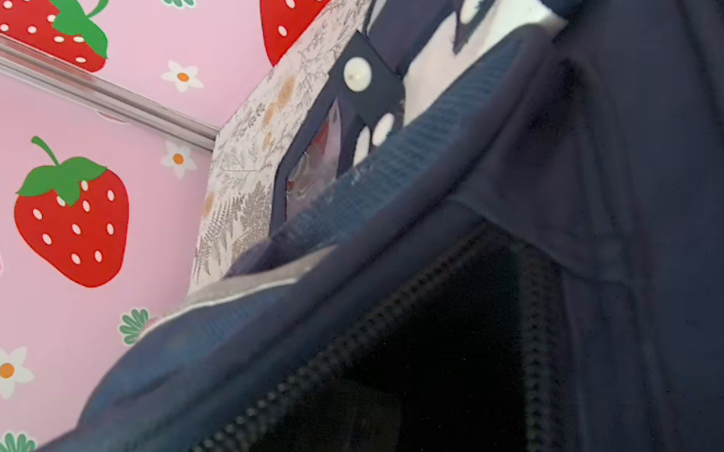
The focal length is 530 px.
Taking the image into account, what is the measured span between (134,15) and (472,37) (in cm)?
59.8

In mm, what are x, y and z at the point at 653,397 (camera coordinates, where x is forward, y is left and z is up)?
(98, -44, -26)

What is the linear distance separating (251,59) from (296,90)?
164mm

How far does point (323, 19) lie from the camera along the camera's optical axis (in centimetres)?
58.7

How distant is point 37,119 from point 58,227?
161 millimetres

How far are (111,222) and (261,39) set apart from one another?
33.2cm

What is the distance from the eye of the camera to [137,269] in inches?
28.95

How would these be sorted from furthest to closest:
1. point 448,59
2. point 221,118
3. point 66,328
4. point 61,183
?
point 221,118 > point 61,183 > point 66,328 > point 448,59

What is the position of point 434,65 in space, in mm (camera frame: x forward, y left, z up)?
(219, -25, 58)

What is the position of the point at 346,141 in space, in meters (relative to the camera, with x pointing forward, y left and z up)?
(0.276, 0.011, 0.040)

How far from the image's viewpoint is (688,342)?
0.323ft

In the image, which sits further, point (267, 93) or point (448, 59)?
point (267, 93)

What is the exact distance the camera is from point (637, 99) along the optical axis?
0.120 meters

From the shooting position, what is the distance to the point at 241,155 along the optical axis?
0.683 meters

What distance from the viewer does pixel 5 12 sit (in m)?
0.633

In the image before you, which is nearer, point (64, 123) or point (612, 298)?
point (612, 298)

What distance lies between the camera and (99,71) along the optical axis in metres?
0.733

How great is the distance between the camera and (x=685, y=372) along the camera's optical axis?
3.85 inches

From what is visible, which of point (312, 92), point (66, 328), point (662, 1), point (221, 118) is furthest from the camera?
point (221, 118)

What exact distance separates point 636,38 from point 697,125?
0.026m

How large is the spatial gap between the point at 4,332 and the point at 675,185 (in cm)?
72.8

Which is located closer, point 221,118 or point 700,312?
point 700,312

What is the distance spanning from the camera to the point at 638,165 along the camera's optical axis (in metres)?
0.113
